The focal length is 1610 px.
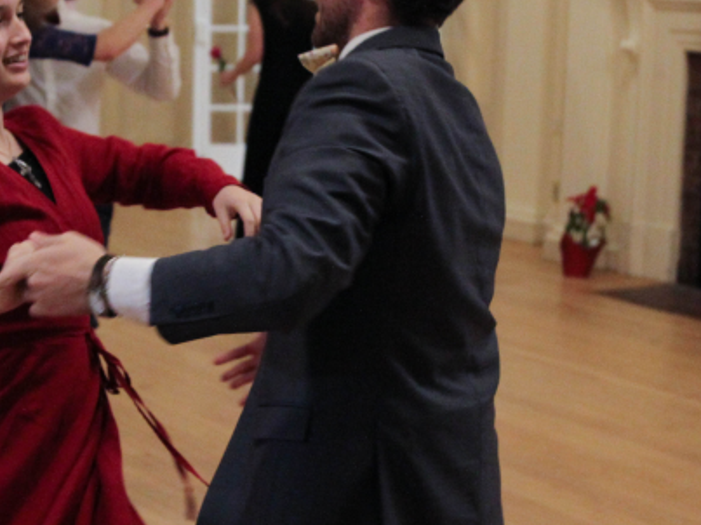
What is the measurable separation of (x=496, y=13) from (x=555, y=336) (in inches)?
104

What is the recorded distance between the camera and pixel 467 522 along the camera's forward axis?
204cm

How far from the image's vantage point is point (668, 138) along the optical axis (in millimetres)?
7723

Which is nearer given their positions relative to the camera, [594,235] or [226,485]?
[226,485]

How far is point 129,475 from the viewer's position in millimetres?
4639

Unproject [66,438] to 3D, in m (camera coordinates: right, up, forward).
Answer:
(-0.41, -0.26, 2.33)

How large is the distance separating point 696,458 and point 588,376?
959 mm

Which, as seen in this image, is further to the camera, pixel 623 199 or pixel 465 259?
pixel 623 199

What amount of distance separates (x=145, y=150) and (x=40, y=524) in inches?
27.4

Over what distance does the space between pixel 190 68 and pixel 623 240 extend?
11.8 feet

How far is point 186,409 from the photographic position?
5290mm

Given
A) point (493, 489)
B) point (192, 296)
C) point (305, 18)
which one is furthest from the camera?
point (305, 18)

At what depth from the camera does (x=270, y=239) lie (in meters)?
1.74

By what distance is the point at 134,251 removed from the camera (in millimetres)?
7883

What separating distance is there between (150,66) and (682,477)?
1984 millimetres

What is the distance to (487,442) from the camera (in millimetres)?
2079

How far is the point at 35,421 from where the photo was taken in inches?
90.6

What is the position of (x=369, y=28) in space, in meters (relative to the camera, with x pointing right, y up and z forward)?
(0.02, 0.29, 2.00)

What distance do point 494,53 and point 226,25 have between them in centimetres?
228

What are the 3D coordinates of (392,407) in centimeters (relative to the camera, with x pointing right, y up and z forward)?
(5, -18, 195)

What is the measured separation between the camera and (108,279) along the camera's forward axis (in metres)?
1.83

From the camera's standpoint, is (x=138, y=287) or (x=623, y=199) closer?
(x=138, y=287)

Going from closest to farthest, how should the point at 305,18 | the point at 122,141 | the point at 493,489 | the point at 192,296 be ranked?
1. the point at 192,296
2. the point at 493,489
3. the point at 122,141
4. the point at 305,18
